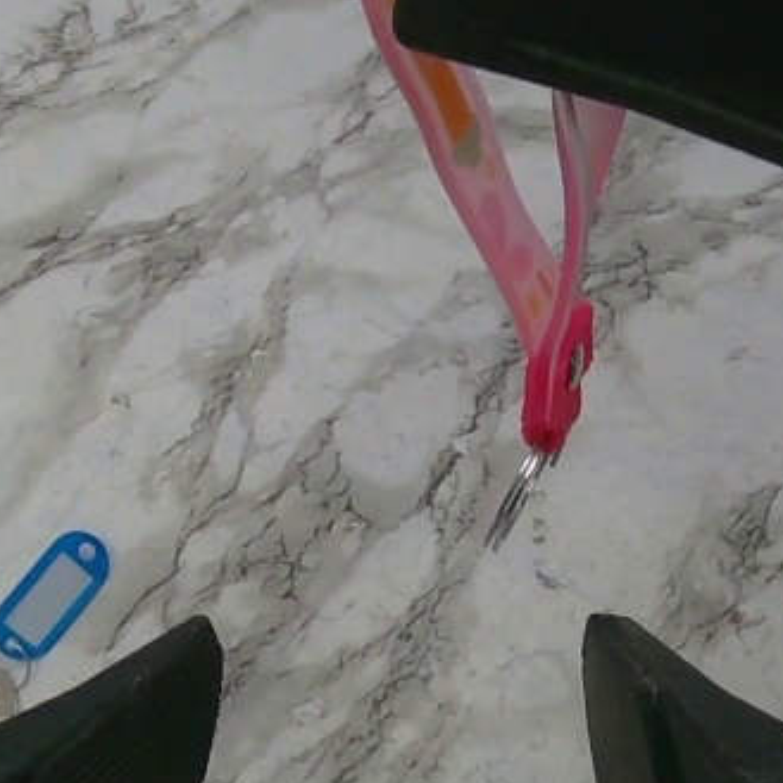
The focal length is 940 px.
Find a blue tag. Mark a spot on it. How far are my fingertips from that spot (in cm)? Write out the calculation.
Where the fingertips would meet: pixel (401, 638), depth ≈ 14.9 cm
Blue tag: pixel (60, 586), depth ≈ 31.5 cm
Ahead = object depth − fingertip depth = 31.5 − 14.9 = 16.6 cm
Right of the fingertips ≈ -12.3 cm
Down from the fingertips ≈ 0.3 cm
Distance = √(ahead² + right² + down²) = √(16.6² + (-12.3)² + 0.3²) = 20.7 cm
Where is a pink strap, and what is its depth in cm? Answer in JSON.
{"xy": [541, 289], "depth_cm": 13.7}
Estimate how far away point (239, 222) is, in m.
0.415
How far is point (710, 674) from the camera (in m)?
0.335
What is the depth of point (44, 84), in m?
0.445
